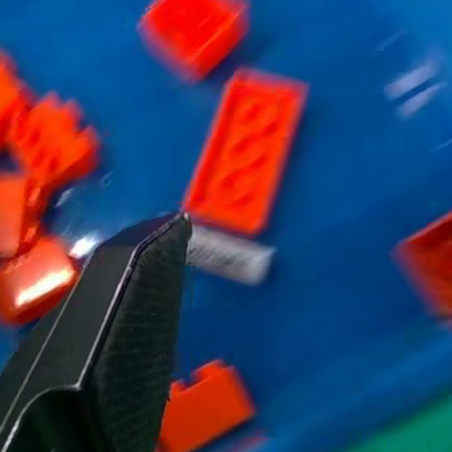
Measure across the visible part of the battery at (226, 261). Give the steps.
True span ≈ 1.6 cm
Opposite edges: (221, 277), (235, 235)
Span in the image = sqrt((235 - 221)^2 + (277 - 235)^2) = 44 px
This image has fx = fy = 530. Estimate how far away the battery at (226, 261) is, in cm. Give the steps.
Depth = focal length * true span / span in the image = 530 * 1.6 / 44 = 19.3 cm
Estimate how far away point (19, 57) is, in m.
0.229
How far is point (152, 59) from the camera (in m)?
0.228
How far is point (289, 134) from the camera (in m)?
0.212
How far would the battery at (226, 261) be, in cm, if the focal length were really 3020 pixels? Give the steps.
Depth = focal length * true span / span in the image = 3020 * 1.6 / 44 = 109.8 cm
